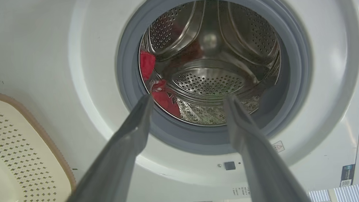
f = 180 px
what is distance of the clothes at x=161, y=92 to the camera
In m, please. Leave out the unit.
0.596
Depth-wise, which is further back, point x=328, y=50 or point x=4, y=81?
point x=4, y=81
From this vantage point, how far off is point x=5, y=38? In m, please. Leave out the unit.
0.342
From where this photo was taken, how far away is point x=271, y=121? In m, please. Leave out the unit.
0.345
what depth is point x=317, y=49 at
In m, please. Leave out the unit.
0.266
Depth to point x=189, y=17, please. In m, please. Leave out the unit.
0.637
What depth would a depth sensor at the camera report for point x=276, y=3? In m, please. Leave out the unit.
0.246
